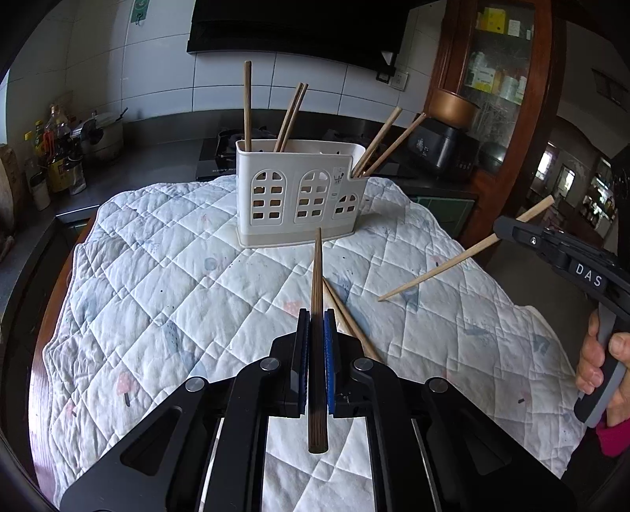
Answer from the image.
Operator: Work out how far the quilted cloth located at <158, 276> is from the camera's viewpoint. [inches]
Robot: Approximately 11 inches.
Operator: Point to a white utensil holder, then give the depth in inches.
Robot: <299, 193>, 13 inches
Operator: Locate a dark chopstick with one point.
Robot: <317, 299>
